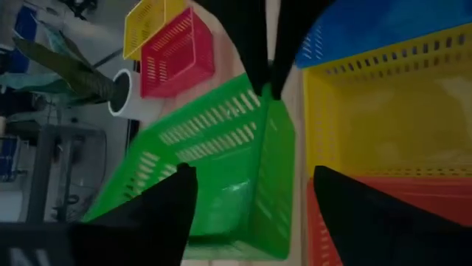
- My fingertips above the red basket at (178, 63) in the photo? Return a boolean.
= False
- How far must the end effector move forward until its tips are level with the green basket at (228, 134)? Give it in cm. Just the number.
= 9.7
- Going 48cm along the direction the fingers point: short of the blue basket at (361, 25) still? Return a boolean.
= False
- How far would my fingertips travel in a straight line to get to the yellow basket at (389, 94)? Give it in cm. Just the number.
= 20.1
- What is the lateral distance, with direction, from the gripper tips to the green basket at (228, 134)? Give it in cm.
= left by 1.8
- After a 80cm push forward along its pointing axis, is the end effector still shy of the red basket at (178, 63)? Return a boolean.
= False
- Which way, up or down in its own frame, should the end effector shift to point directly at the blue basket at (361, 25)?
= up
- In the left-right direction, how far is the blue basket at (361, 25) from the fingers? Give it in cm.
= right by 12.8
